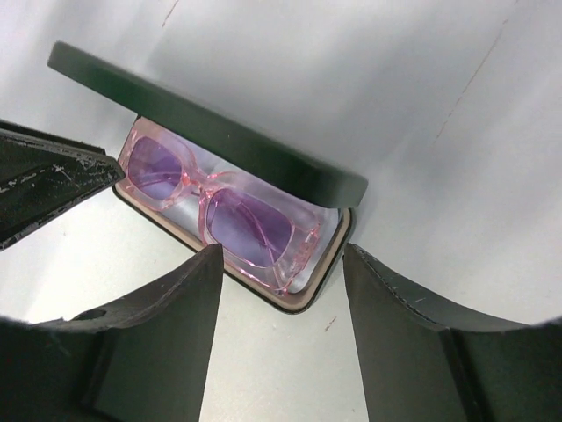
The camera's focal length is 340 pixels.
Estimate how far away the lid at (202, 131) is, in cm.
12.3
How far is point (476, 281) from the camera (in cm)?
16.1
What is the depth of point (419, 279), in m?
0.171
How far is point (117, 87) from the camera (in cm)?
14.4
